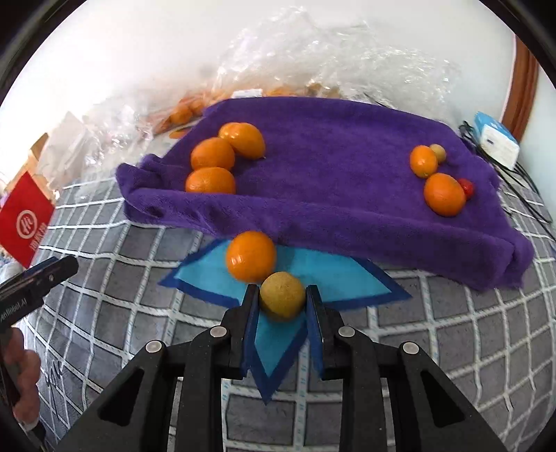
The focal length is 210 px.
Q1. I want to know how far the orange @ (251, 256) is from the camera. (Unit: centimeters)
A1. about 12.3 centimeters

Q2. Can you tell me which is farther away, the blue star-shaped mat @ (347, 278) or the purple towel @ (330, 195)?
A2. the purple towel

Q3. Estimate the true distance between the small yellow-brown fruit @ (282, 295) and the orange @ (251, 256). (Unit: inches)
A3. about 1.2 inches

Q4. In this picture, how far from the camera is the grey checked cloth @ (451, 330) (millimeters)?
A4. about 102 millimeters

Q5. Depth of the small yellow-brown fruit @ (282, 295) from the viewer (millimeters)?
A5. about 107 millimeters

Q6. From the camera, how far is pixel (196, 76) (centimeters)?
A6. about 32.7 centimeters

